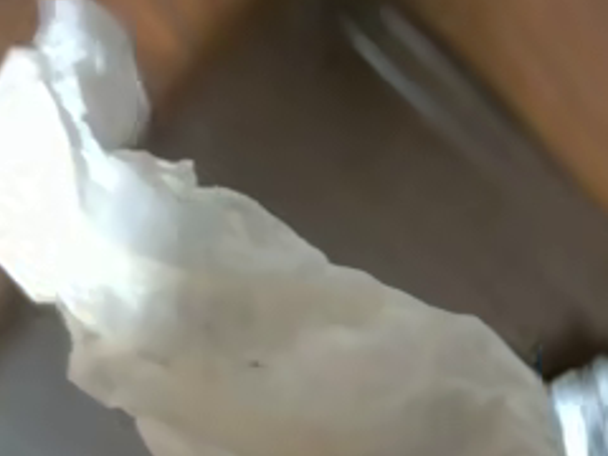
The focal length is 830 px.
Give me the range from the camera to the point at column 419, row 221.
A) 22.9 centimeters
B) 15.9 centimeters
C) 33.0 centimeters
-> C)
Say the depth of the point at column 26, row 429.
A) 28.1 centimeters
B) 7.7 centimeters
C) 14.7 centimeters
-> A)
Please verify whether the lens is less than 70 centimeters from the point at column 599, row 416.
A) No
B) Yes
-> B)
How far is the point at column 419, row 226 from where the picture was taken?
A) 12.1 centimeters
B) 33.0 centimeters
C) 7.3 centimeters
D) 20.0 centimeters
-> B)
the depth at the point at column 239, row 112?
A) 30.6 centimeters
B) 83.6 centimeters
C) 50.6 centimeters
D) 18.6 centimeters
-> A)
